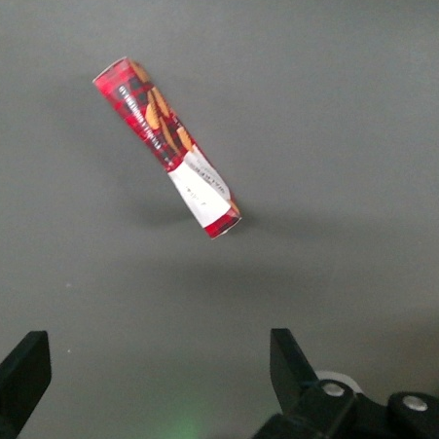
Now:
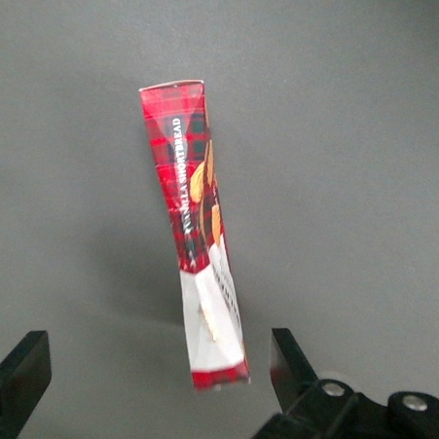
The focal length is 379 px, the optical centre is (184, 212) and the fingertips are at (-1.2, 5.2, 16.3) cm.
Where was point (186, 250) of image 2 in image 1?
[163, 158]
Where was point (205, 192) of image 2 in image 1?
[166, 122]
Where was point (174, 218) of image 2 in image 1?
[148, 144]
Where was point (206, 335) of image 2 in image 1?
[199, 202]
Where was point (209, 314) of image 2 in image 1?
[196, 189]
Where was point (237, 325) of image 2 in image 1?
[222, 192]
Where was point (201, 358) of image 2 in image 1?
[204, 217]
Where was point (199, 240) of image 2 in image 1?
[168, 150]
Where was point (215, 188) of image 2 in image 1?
[175, 117]
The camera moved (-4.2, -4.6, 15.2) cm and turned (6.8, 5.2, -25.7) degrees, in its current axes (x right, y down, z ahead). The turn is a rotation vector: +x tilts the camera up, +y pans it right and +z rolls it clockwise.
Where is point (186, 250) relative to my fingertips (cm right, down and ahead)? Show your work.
Same point in image 1: (163, 158)
Lens distortion: small
Corrected for the turn = (163, 158) rotated by (-6.8, -5.2, 25.7) degrees = (145, 190)
Parallax in y = 190 - 250 = -60 px
Pixels from centre = 190 - 212 = -22 px
Depth = (focal length · move down - pixels from centre · move ahead) / parallax = (379 · (-4.6) - (-22) · 15.2) / (-60) = (-1743.4 - (-334.4)) / (-60) = -1409 / (-60) = 23.5 cm
Right of the camera = (x - centre x) · depth / focal length = (186 - 184) · 23.5 / 379 = 0.1 cm
Down from the camera = (y - centre y) · depth / focal length = (250 - 212) · 23.5 / 379 = 2.4 cm
From the fingertips = (right, down, depth) - fingertips = (0.1, 2.4, 23.5) - (-1.2, 5.2, 16.3) = (1.3, -2.8, 7.2) cm
If I closed now, would that point be between the fingertips? no
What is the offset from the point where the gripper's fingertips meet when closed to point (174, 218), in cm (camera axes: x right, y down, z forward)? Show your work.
Same point in image 1: (148, 144)
Lens distortion: small
Corrected for the turn = (148, 144) rotated by (-6.8, -5.2, 25.7) degrees = (138, 171)
Parallax in y = 171 - 218 = -47 px
Pixels from centre = 171 - 212 = -41 px
Depth = (focal length · move down - pixels from centre · move ahead) / parallax = (379 · (-4.6) - (-41) · 15.2) / (-47) = (-1743.4 - (-623.2)) / (-47) = -1120.2 / (-47) = 23.8 cm
Right of the camera = (x - centre x) · depth / focal length = (174 - 184) · 23.8 / 379 = -0.6 cm
Down from the camera = (y - centre y) · depth / focal length = (218 - 212) · 23.8 / 379 = 0.4 cm
From the fingertips = (right, down, depth) - fingertips = (-0.6, 0.4, 23.8) - (-1.2, 5.2, 16.3) = (0.6, -4.8, 7.5) cm
If I closed now, would that point be between the fingertips? no
